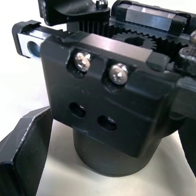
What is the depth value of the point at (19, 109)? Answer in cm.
11.6 centimetres

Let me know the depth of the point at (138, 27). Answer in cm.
7.2 centimetres

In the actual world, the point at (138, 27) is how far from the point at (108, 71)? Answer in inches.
1.4 inches

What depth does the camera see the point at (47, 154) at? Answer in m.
0.095 metres

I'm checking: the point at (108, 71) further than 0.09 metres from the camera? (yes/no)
no

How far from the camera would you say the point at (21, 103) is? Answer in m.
0.120 metres

